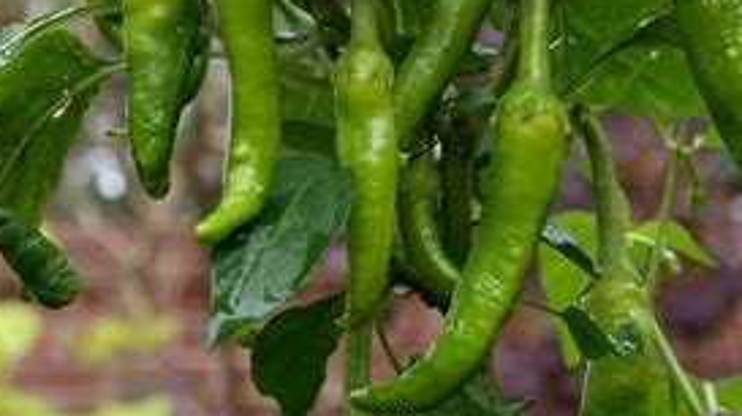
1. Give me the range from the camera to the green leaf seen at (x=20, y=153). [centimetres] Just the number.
67.4
